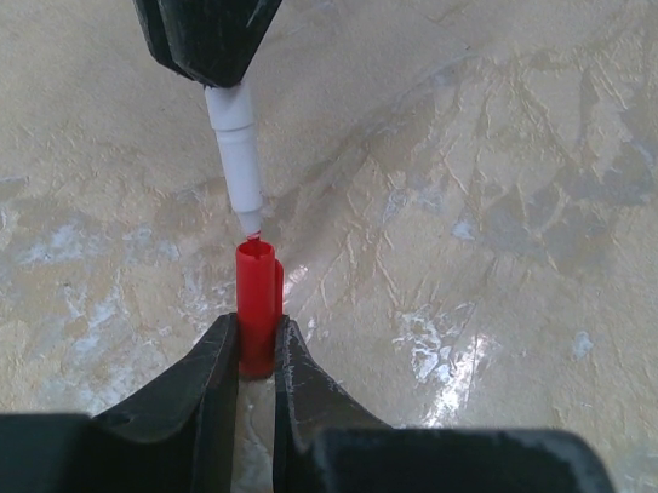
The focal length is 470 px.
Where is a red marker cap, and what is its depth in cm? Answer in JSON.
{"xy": [259, 271], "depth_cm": 12.9}
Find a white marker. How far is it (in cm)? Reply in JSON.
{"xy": [230, 109], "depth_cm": 10.3}
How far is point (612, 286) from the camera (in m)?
0.163
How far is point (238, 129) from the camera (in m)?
0.106
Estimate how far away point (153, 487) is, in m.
0.063
